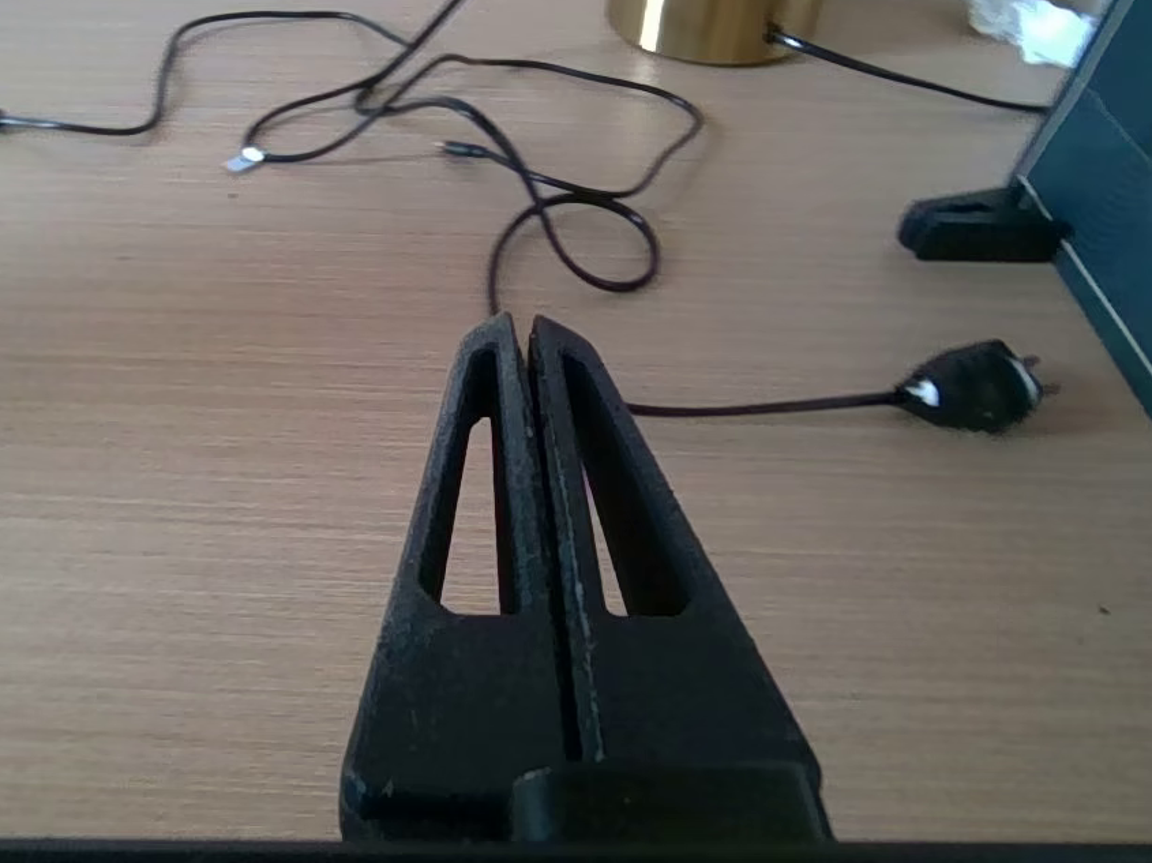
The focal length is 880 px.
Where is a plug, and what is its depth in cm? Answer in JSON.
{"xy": [975, 390], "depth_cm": 30.7}
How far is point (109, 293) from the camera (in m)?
0.351
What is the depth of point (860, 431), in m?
0.313
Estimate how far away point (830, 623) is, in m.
0.261
